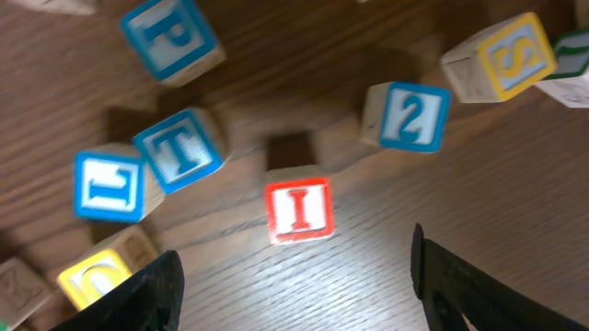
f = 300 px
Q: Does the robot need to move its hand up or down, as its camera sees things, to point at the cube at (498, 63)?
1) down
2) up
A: 2)
